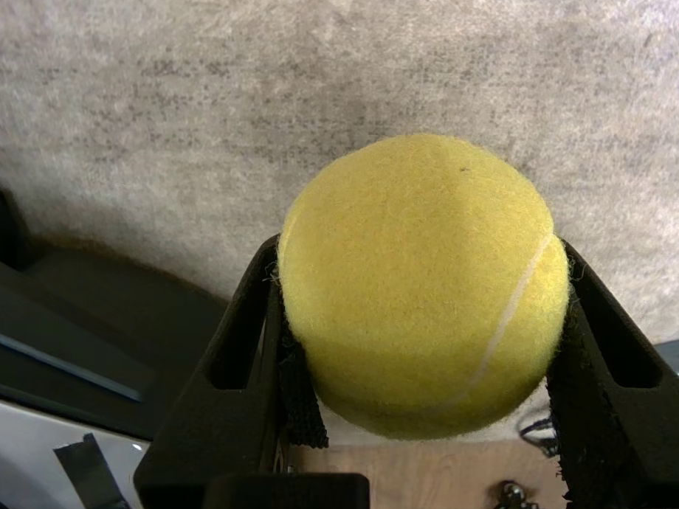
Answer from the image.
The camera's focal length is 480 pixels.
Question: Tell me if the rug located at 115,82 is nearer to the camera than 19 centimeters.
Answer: no

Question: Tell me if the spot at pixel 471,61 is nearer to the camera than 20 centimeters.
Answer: no

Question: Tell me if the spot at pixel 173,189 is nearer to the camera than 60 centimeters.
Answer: yes

